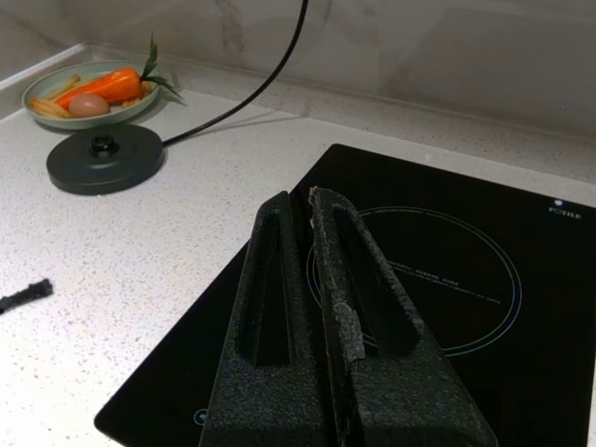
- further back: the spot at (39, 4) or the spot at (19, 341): the spot at (39, 4)
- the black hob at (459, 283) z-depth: 47.3 cm
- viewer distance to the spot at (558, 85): 56.9 cm
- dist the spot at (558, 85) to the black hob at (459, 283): 26.0 cm
